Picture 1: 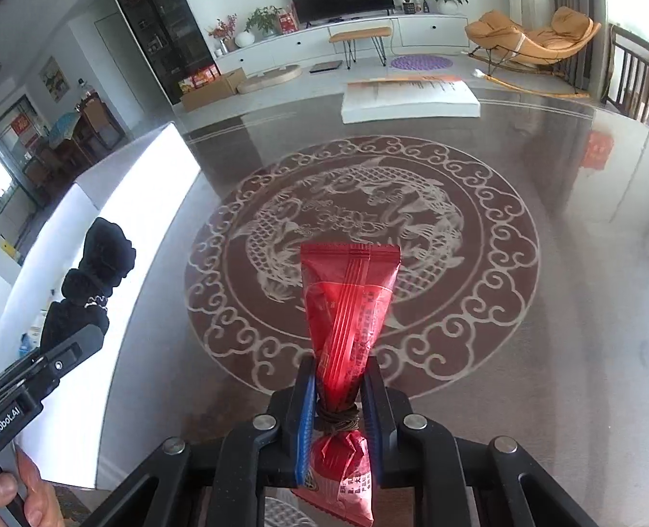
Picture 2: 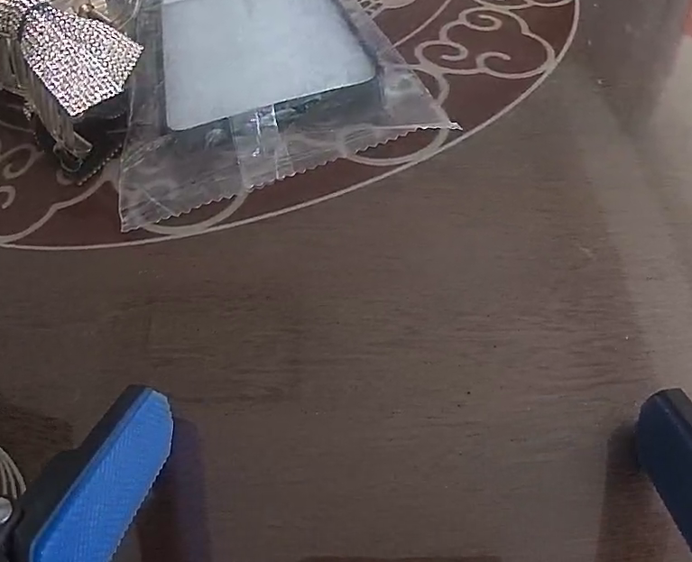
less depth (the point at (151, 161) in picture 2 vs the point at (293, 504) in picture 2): the point at (293, 504) in picture 2
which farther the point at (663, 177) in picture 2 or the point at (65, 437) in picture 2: the point at (663, 177) in picture 2
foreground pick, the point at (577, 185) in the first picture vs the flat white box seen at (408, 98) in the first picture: the point at (577, 185) in the first picture
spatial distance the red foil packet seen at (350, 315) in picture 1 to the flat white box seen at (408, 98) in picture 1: 39 centimetres
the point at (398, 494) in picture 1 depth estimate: 14 centimetres
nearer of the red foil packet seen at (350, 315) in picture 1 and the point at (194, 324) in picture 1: the red foil packet seen at (350, 315) in picture 1
